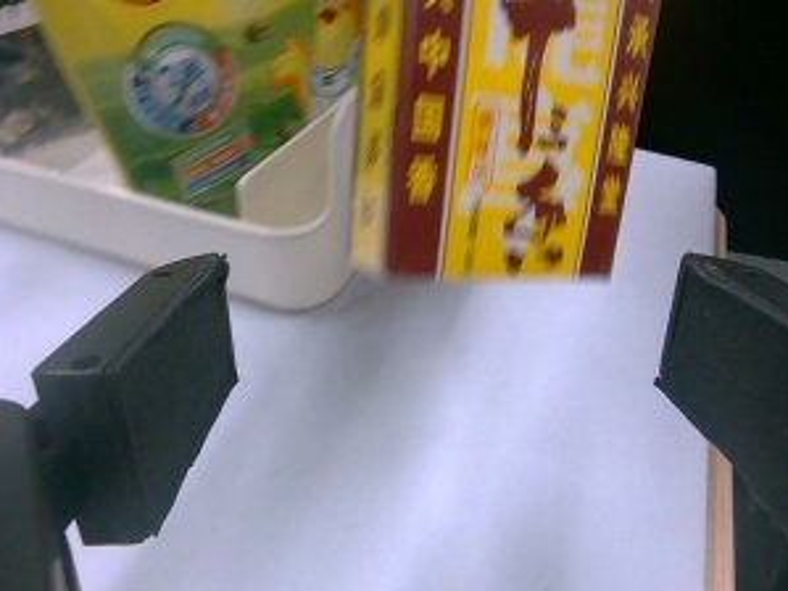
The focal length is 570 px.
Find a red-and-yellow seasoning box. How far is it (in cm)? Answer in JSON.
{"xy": [502, 80], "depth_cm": 12.9}
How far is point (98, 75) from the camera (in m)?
0.197
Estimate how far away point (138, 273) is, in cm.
27.1
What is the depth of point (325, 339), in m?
0.245
